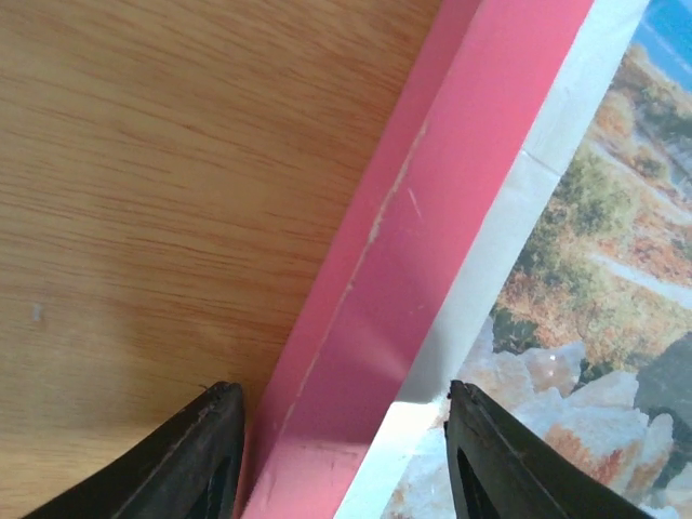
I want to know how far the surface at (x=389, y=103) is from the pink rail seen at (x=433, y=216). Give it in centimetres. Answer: ~2.8 centimetres
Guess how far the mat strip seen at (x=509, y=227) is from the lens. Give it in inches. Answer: The camera is 3.9 inches from the mat strip seen at (x=509, y=227).
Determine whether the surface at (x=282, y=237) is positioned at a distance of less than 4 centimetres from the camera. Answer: No.
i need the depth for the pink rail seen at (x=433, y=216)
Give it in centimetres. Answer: 8.2 centimetres or so.
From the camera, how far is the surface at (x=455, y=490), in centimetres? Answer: Roughly 8.6 centimetres from the viewpoint.
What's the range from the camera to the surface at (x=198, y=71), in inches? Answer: Somewhere near 3.1 inches.
